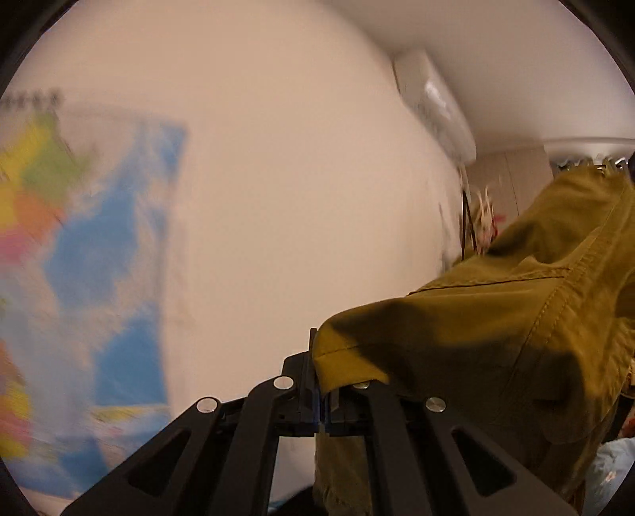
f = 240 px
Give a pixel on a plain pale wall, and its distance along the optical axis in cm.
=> x=298, y=178, 43.8 cm
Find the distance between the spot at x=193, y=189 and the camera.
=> 30.6 cm
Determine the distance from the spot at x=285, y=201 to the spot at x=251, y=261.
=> 12.9 cm
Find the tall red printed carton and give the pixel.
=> tall red printed carton not visible
